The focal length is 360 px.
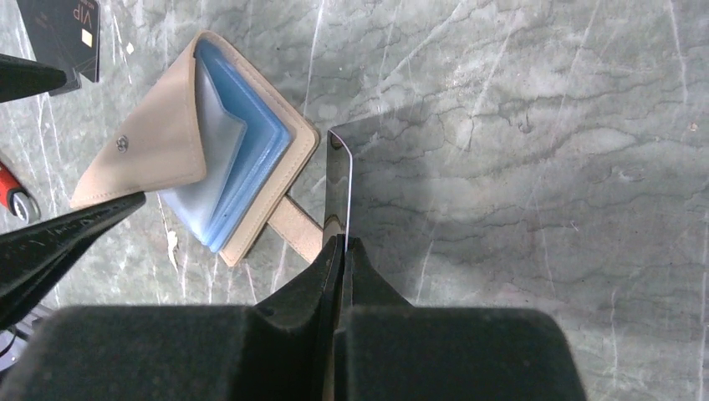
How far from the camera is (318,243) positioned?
0.183 m

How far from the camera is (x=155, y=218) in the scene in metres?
0.262

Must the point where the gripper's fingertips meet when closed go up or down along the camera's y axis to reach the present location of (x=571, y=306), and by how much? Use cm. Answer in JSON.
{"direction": "down", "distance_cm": 2.0}

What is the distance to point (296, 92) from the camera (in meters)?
0.167

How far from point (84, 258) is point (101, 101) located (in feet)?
0.596

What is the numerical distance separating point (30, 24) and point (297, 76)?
263mm

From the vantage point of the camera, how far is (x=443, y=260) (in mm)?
152

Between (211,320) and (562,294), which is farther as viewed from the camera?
(562,294)

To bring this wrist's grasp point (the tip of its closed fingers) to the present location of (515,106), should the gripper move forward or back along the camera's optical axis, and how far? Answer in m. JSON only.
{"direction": "back", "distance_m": 0.027}

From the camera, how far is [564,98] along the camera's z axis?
11.5cm

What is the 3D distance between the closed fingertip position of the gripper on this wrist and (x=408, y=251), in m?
0.029

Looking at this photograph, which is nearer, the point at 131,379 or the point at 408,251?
the point at 131,379

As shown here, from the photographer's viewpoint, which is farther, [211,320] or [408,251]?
[408,251]

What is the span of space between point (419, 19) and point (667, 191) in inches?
3.84

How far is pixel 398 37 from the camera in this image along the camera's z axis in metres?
0.136

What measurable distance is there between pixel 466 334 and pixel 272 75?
0.542ft

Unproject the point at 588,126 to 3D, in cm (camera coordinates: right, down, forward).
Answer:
(7.2, -2.3, 11.3)

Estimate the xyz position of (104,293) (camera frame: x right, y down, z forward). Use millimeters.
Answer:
(-250, 92, 349)

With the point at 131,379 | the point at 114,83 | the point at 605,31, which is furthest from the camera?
the point at 114,83

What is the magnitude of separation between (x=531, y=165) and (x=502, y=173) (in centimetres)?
1.0

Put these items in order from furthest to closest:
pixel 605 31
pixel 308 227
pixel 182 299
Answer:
pixel 182 299 → pixel 308 227 → pixel 605 31

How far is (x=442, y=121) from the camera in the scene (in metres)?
0.136

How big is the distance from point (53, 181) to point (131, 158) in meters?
0.231

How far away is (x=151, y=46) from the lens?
0.694ft

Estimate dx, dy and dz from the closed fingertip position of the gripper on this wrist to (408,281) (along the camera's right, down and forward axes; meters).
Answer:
(0.027, 0.019, 0.014)

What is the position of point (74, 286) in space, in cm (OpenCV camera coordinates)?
(-30.7, 9.4, 38.5)

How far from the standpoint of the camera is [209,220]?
202 mm
